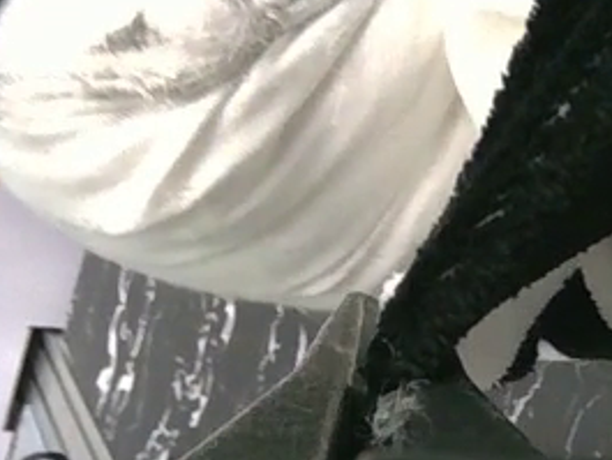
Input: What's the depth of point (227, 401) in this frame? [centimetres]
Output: 53.5 cm.
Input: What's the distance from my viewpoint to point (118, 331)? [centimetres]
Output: 71.0 cm.
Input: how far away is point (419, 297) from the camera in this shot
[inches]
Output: 4.0 in.
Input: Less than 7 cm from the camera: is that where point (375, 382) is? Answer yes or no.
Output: No.
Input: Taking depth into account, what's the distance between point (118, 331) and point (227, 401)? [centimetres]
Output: 19.7 cm.
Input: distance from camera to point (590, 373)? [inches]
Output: 11.9 in.
